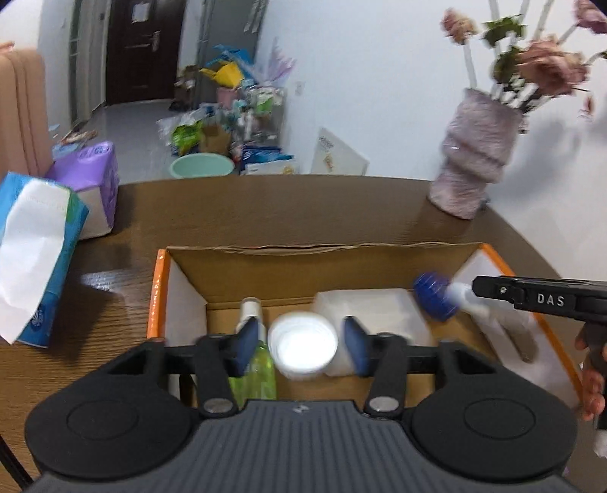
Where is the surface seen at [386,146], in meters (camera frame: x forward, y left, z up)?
(0.962, -0.308, 0.393)

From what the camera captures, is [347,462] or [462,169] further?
[462,169]

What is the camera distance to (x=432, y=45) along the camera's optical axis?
2.164 ft

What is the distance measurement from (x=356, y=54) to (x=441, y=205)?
37.09 inches

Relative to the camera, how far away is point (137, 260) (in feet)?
0.832

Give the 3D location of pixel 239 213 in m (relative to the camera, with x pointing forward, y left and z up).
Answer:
(0.346, 0.078, 0.049)

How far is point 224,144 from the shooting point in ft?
6.399

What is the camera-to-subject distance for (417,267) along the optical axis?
0.270 m

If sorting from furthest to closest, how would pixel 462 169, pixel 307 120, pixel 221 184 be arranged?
1. pixel 307 120
2. pixel 462 169
3. pixel 221 184

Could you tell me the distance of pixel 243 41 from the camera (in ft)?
6.797

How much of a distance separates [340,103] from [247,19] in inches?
70.21

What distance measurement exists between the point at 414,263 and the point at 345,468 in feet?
0.818

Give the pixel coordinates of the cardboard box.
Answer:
[227,265]

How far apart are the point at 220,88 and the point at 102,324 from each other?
251.5 cm

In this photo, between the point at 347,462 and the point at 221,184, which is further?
the point at 221,184

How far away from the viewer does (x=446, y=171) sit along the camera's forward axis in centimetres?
46.7

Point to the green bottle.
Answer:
(258, 364)

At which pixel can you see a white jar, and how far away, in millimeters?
(303, 347), 145 millimeters

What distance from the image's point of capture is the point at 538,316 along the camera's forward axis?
206 mm

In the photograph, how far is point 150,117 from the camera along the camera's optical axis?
2848 millimetres
